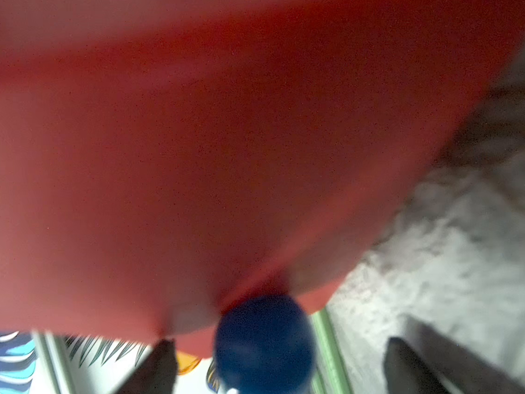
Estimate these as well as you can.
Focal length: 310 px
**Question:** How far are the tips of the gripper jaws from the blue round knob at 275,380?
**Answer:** 2.0 cm.

